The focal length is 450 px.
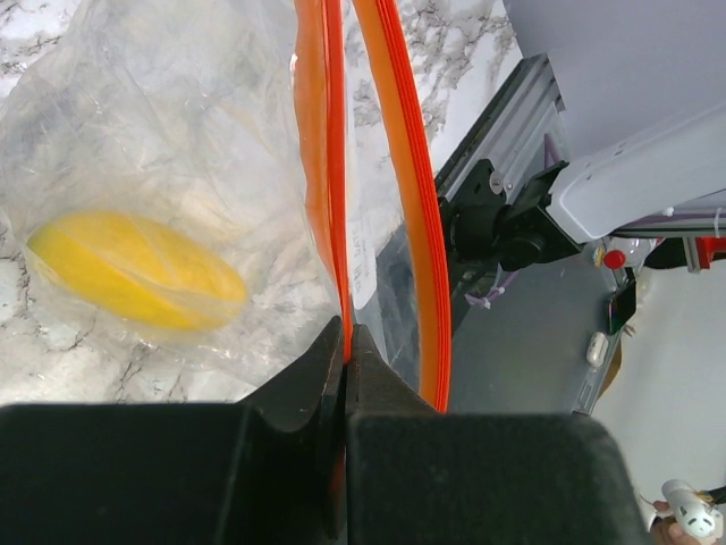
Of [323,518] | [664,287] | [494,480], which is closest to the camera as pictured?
[494,480]

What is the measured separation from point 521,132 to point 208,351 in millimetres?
499

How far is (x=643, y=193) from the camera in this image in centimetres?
32.8

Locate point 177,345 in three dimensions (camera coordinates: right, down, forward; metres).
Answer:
(-0.135, 0.048, 0.316)

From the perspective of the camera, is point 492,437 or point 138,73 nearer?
point 492,437

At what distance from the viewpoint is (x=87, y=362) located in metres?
0.279

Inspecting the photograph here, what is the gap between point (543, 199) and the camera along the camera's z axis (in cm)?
38.7

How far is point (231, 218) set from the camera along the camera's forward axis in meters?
0.336

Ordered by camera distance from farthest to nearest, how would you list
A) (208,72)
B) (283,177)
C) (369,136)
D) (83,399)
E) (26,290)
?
1. (369,136)
2. (283,177)
3. (208,72)
4. (83,399)
5. (26,290)

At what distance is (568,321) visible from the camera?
745 mm

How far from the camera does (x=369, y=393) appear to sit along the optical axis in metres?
0.085

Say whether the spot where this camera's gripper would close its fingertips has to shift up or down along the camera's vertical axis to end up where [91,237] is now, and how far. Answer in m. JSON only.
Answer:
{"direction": "up", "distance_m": 0.043}

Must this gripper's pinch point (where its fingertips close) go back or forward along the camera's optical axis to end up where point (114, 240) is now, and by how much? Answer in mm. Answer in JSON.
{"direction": "forward", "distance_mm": 129}

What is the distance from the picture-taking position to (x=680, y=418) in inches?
83.11

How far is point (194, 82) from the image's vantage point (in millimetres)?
310

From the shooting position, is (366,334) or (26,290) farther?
(26,290)

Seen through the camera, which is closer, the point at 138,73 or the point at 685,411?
the point at 138,73

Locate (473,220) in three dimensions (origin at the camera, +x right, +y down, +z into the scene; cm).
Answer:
(11.4, -6.1, 47.1)

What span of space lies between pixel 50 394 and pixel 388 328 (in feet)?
0.935

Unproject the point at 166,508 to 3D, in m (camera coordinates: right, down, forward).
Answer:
(-0.013, 0.015, 0.029)

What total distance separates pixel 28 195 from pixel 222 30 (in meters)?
0.174

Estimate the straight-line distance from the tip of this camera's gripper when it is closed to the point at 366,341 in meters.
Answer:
0.028

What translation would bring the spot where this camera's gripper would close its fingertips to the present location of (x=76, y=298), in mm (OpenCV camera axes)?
(-173, -6, 123)

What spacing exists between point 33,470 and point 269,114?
355 mm

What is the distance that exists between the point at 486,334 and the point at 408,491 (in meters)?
0.572

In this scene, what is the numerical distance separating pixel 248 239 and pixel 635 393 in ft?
8.406

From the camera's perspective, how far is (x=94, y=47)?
0.269m
